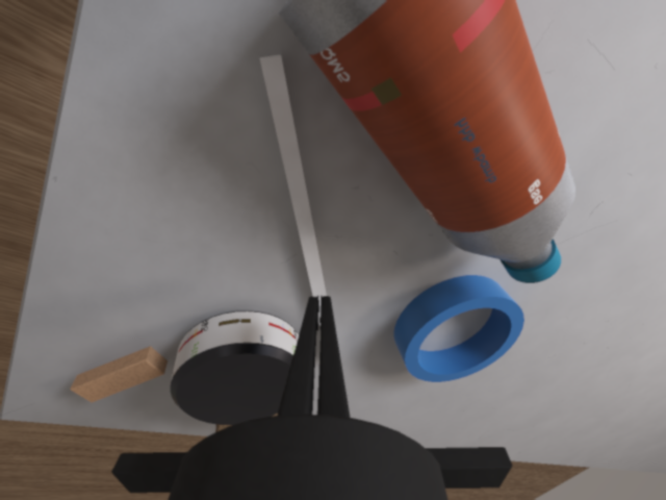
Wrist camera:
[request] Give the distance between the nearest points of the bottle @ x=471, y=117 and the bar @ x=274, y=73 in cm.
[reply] 1.5
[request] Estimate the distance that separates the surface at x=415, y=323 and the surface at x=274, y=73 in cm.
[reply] 18.0
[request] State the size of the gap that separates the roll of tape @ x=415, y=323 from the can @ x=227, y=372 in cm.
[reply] 7.5
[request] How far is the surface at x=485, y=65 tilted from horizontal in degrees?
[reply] 8
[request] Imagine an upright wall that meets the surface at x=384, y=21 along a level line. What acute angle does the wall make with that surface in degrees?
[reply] 66
